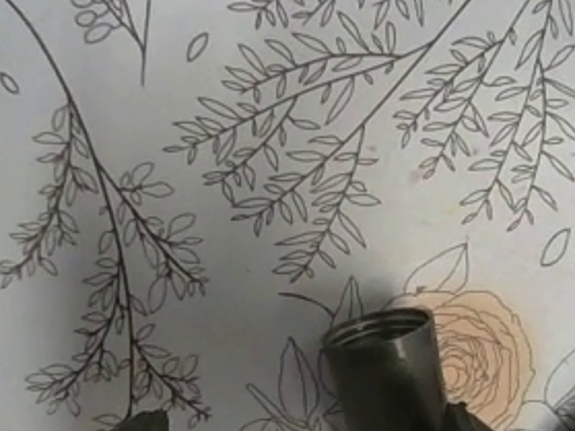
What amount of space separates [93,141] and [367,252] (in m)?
0.057

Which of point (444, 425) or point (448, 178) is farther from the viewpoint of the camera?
point (448, 178)

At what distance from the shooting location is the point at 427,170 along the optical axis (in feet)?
0.539

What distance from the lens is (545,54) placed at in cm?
16.7

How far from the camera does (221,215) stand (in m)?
0.157

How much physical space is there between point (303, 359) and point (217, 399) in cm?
1.9

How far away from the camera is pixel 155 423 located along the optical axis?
0.130 m

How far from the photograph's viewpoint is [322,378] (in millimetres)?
164

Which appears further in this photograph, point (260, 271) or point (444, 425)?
point (260, 271)

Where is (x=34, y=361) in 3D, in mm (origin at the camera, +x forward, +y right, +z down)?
(153, -48, 28)

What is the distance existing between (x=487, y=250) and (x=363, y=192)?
1.17 inches

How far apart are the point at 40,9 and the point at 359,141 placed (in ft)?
0.204

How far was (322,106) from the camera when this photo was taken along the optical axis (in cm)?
15.9

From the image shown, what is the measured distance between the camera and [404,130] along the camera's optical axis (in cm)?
16.2

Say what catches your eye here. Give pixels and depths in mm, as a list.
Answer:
- threaded nut (384, 361): 145 mm

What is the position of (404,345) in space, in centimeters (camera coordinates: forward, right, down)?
(14.5, 2.1, 2.4)

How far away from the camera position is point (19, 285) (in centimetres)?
15.1
